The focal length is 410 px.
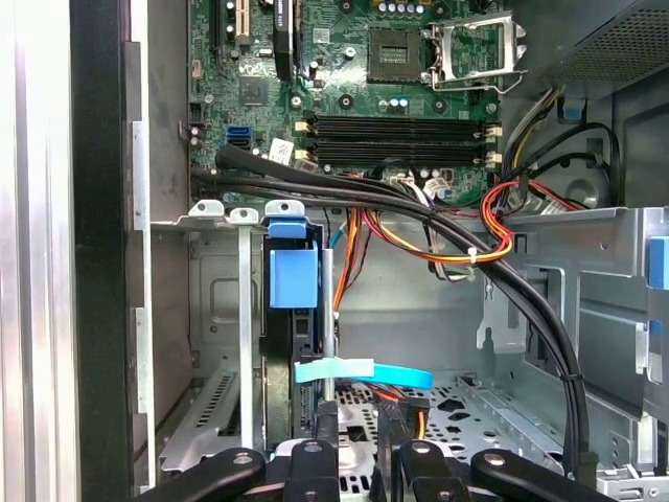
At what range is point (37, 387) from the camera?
1.076ft

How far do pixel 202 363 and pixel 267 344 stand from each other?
0.557 feet

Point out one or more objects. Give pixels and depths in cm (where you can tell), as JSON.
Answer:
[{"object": "blue flat cable", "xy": [366, 370]}, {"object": "disk", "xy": [291, 276], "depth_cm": 18.5}]

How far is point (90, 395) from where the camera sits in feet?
0.535

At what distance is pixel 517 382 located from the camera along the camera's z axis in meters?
0.312

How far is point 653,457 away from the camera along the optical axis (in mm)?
199

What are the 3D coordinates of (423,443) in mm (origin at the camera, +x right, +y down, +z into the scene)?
(25, 52, 114)

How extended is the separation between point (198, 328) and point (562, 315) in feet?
0.868

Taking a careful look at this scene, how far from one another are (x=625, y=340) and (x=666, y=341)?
1.06 inches

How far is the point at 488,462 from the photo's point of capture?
0.341 ft

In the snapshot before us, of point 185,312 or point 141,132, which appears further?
point 185,312

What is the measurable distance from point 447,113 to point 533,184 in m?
0.089

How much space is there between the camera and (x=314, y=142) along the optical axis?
303mm

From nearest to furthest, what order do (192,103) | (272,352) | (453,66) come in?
(272,352), (192,103), (453,66)

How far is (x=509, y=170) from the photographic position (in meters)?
0.325

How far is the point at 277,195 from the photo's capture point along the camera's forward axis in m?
0.250

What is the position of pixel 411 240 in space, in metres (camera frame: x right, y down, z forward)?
(0.064, -0.013, 0.348)

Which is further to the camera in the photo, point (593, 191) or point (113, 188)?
point (593, 191)
